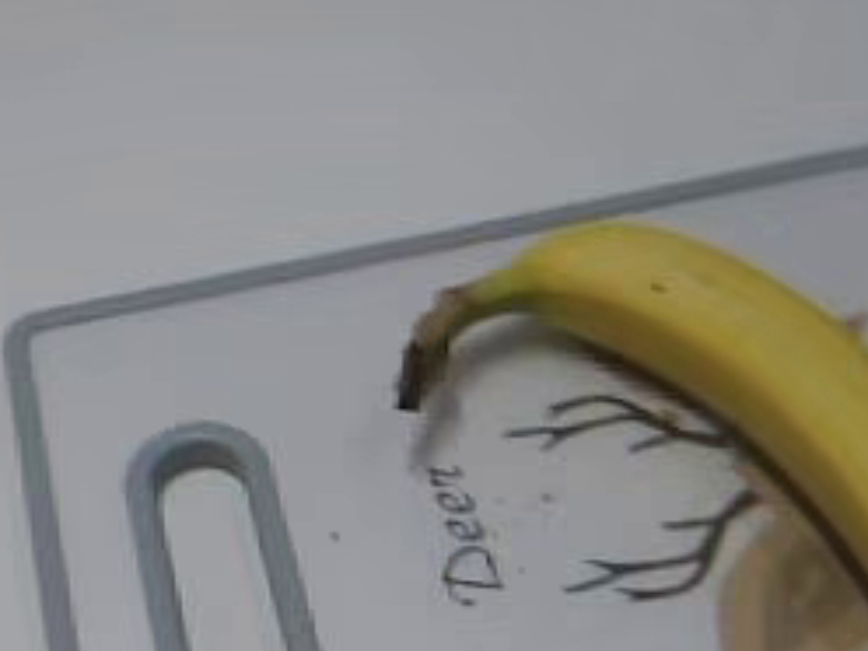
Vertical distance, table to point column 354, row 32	0 cm
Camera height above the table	37 cm
